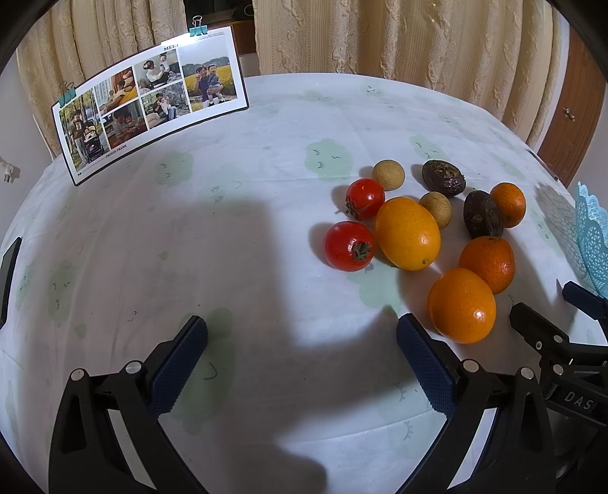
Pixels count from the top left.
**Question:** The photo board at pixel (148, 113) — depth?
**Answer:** Around 22.6cm

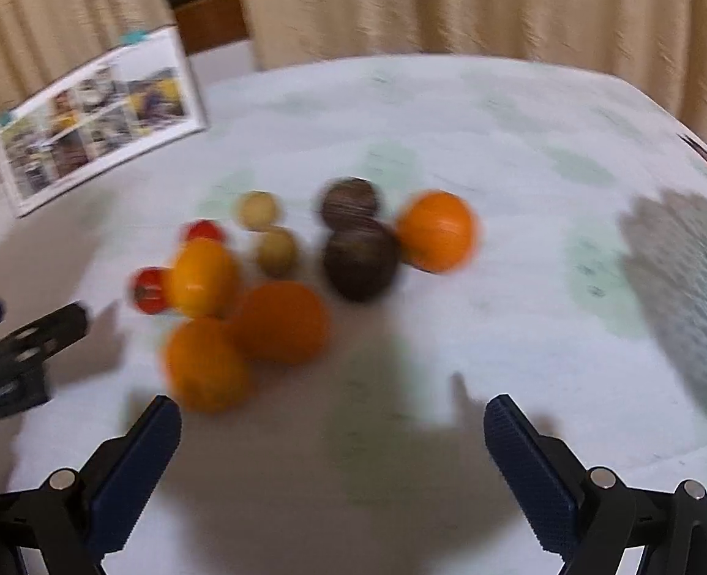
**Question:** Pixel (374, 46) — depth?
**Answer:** Around 53.5cm

